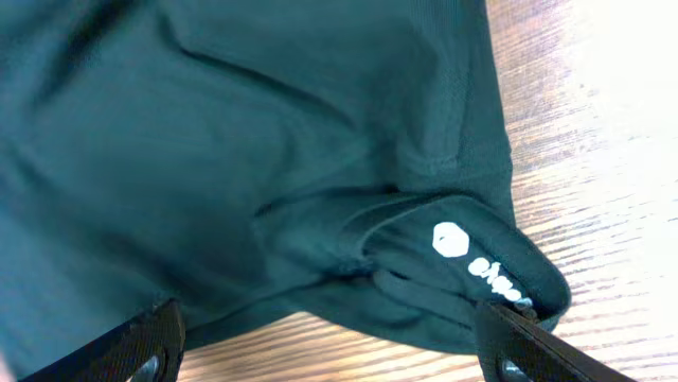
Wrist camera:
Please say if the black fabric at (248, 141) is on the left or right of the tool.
left
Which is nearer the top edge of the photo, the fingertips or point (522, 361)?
the fingertips
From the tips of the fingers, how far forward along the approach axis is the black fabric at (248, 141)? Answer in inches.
approx. 5.3 in
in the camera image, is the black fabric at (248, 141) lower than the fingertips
no
